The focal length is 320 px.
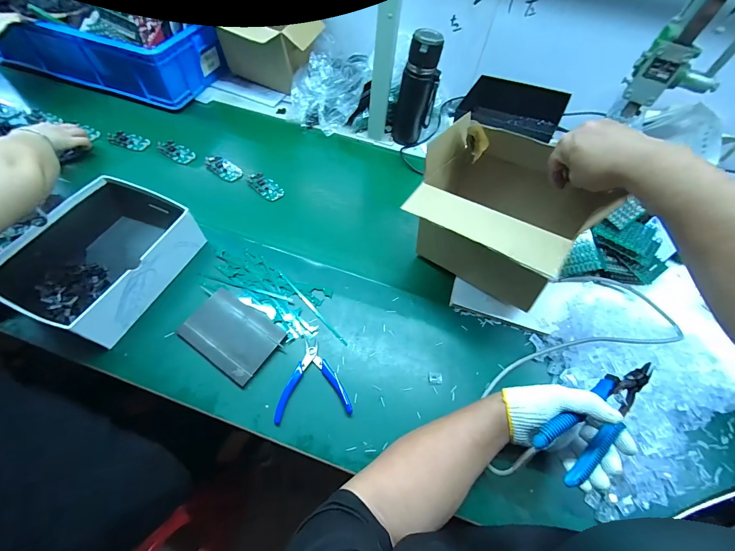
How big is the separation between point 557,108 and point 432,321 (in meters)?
0.660

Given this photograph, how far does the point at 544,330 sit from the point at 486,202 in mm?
247

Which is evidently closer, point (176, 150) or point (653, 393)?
point (653, 393)

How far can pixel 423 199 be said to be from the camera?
0.470m

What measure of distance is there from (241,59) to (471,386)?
98.9cm

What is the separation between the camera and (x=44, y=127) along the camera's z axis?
0.645 m

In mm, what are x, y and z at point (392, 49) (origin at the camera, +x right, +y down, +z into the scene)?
(52, -477, 670)

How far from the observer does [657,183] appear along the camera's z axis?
332 millimetres

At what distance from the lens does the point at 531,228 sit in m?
0.426

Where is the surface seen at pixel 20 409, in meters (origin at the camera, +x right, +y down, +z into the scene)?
(-0.517, 0.199, 0.473)

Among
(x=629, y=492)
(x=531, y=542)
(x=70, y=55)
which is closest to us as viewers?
(x=531, y=542)

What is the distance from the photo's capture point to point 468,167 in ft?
1.898

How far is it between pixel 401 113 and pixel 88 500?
943 mm

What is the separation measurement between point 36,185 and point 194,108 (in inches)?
18.80

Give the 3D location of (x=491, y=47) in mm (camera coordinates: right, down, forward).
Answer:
(320, -588, 817)

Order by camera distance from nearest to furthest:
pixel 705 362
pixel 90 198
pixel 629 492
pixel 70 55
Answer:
pixel 629 492, pixel 705 362, pixel 90 198, pixel 70 55

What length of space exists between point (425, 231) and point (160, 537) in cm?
79.3

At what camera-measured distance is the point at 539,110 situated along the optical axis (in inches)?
32.79

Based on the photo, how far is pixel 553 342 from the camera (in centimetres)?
53.7

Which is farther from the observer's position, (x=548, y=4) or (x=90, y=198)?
(x=548, y=4)

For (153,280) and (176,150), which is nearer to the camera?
(153,280)

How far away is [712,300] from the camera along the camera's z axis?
0.315 m

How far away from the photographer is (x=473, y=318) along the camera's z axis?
1.848 ft
